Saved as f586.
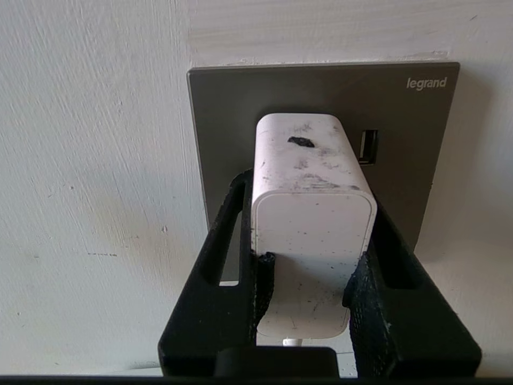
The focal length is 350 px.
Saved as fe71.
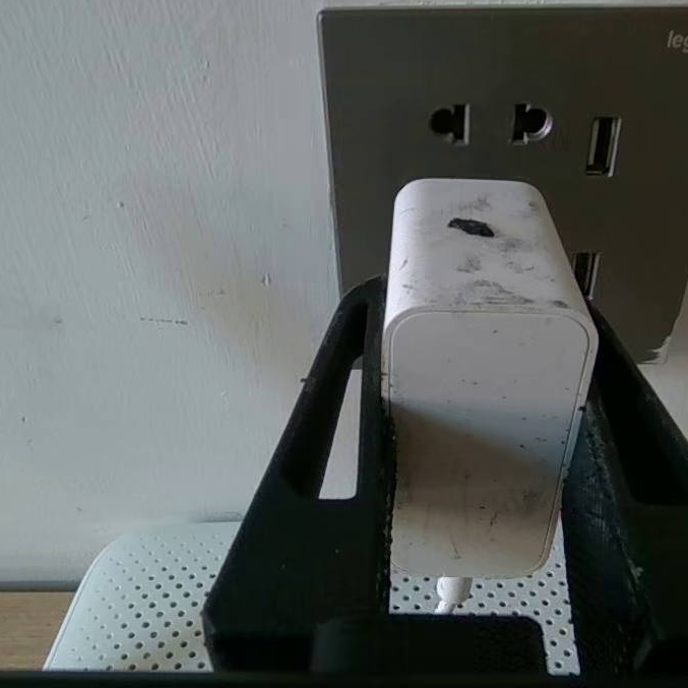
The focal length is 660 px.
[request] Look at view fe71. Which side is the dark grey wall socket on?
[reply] right
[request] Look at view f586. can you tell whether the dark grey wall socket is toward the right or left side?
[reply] right
